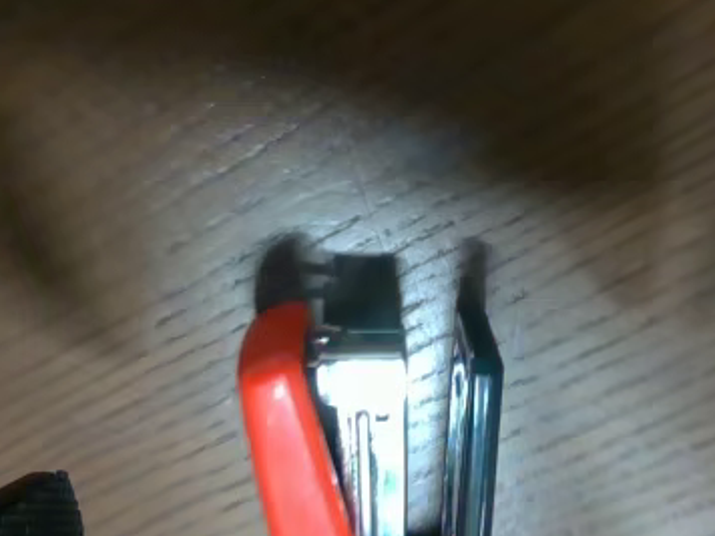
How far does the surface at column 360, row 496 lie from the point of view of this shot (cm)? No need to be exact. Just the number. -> 11
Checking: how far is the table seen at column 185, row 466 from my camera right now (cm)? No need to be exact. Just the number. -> 13
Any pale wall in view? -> no
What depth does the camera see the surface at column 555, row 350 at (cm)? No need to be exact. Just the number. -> 12
